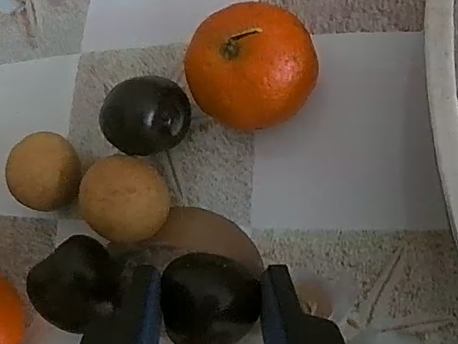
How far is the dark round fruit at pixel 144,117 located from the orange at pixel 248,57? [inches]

The distance is about 1.3 inches.

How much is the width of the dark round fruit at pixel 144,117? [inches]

Close to 1.1 inches.

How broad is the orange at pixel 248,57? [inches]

roughly 1.4 inches

